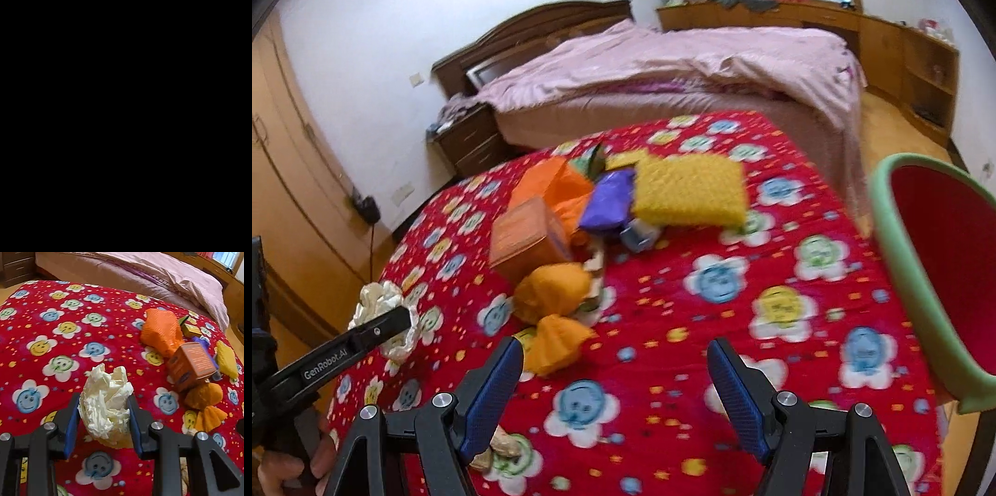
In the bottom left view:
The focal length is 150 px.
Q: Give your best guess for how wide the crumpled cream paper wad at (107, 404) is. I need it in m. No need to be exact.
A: roughly 0.03 metres
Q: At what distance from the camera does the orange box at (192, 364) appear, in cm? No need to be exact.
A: roughly 16 centimetres
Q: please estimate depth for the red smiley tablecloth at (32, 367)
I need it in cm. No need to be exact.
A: roughly 17 centimetres
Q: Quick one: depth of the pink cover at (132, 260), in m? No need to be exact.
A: roughly 0.86 metres
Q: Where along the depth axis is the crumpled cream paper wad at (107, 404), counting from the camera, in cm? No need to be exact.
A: roughly 10 centimetres
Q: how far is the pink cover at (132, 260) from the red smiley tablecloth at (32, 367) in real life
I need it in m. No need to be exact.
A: roughly 1.00 metres
